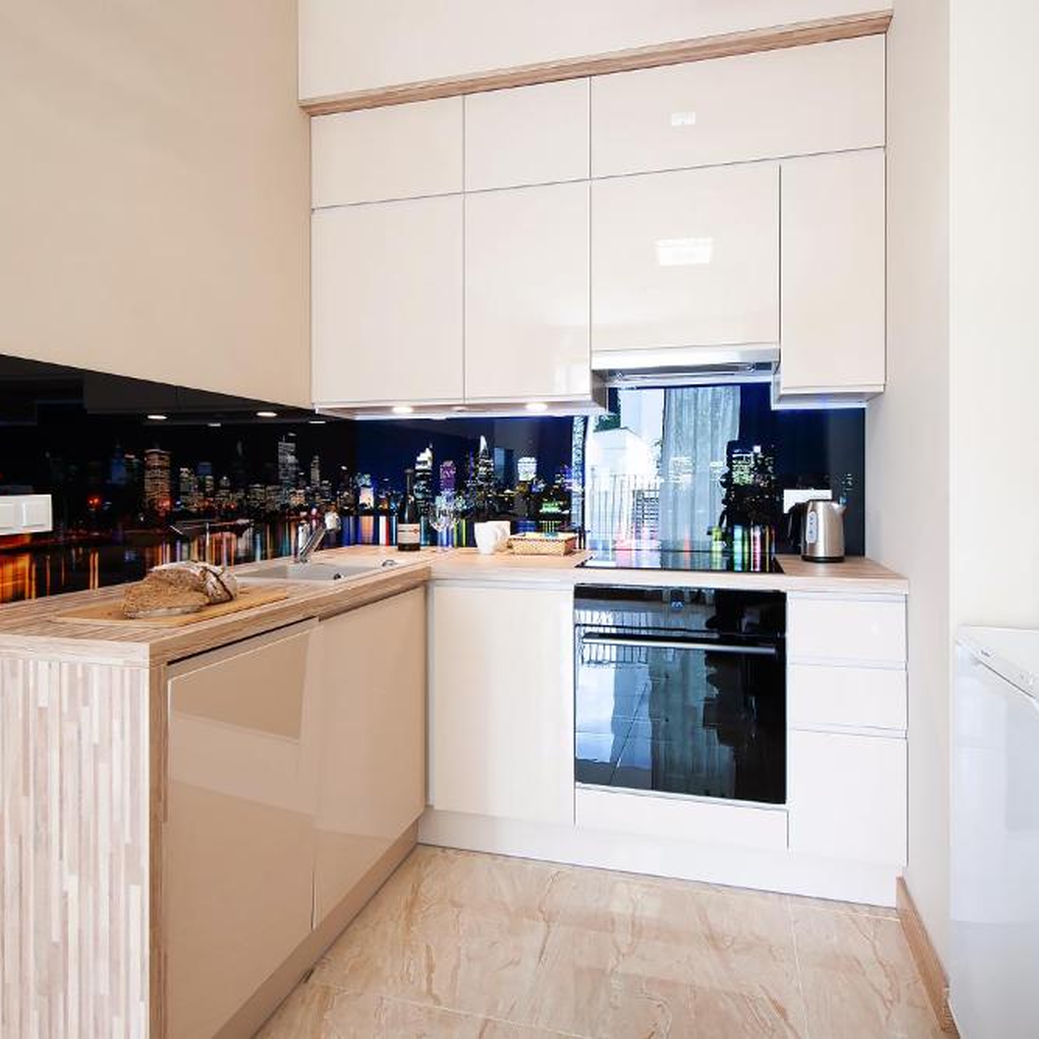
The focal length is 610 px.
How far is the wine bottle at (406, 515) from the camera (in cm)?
269.7
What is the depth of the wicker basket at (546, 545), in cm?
243.9
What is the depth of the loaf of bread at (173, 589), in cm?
133.2
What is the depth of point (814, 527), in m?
2.197
